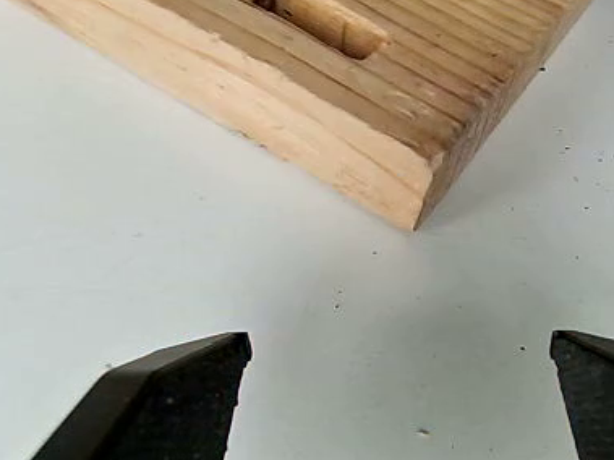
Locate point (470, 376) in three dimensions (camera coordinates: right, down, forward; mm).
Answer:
(43, 38, 120)

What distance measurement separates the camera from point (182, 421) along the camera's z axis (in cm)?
7.6

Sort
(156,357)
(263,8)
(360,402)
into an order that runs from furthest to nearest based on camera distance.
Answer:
(263,8)
(360,402)
(156,357)

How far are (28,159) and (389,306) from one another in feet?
0.378

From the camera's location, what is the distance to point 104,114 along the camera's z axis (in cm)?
17.3

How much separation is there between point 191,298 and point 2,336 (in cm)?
4.8

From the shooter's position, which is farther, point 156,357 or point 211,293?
point 211,293

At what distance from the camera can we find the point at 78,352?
132mm

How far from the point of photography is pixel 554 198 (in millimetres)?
151

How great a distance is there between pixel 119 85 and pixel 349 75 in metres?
0.083

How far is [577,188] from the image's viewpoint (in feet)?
0.502

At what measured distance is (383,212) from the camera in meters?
0.147

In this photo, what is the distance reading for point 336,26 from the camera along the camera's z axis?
0.513 feet

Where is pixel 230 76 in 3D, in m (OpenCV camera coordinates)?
(-0.020, -0.041, 0.150)

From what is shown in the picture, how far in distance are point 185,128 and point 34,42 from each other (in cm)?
6.2

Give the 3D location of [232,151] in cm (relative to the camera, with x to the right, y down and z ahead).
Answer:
(-2.2, -2.4, 16.4)

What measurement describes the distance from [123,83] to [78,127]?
0.070ft

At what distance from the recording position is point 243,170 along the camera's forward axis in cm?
16.0

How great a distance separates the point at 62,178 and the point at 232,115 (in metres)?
0.052

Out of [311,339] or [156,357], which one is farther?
[311,339]

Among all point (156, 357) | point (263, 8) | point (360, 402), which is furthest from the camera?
point (263, 8)

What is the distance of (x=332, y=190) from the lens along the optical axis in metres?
0.155
